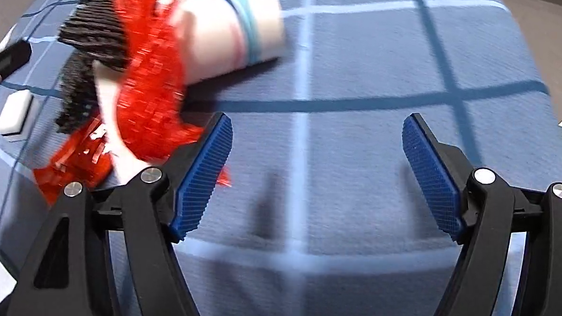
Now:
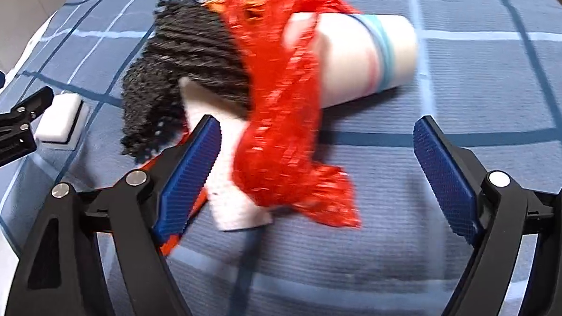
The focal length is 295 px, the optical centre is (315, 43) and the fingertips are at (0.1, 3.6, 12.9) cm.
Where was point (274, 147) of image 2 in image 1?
[136, 103]
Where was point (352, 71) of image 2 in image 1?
[219, 45]
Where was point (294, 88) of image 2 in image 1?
[152, 55]
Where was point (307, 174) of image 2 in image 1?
[172, 131]
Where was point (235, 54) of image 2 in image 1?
[122, 34]
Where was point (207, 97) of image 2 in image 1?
[110, 75]
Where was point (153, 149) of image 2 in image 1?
[82, 127]
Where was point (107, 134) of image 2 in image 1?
[51, 122]
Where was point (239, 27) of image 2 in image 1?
[124, 12]
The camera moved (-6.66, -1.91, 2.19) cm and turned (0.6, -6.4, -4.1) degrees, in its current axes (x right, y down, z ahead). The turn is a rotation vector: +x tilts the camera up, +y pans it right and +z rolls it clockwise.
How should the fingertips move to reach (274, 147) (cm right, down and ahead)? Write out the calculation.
In image 1: (136, 103)
Lens distortion: too large to triangulate
Estimated depth: about 12.9 cm
Right of the camera: about -1.9 cm
Down from the camera: about 4.8 cm
From the fingertips = (right, down, depth) - fingertips = (-1.9, 4.8, 12.9) - (0.1, 3.6, 12.9) = (-2.0, 1.2, 0.0) cm
Between the fingers? maybe
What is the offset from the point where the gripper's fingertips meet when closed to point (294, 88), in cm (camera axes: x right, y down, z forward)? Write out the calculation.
In image 1: (152, 55)
Lens distortion: too large to triangulate
Estimated depth: about 13.8 cm
Right of the camera = (x - centre x) * depth / focal length = (294 - 315) * 13.8 / 295 = -1.0 cm
Down from the camera = (y - centre y) * depth / focal length = (88 - 43) * 13.8 / 295 = 2.1 cm
From the fingertips = (right, down, depth) - fingertips = (-1.0, 2.1, 13.8) - (0.1, 3.6, 12.9) = (-1.1, -1.5, 0.9) cm
Between the fingers? maybe
